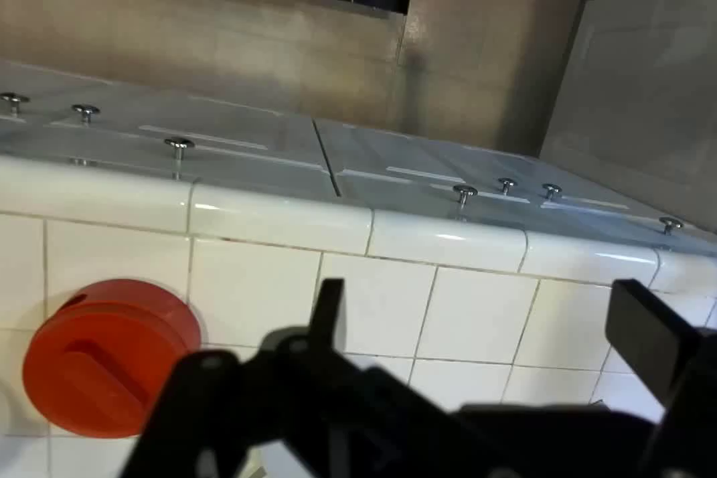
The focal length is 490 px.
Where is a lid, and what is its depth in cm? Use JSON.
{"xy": [107, 349], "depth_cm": 37.2}
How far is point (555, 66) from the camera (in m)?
1.388
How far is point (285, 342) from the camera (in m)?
0.116
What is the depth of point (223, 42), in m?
1.211
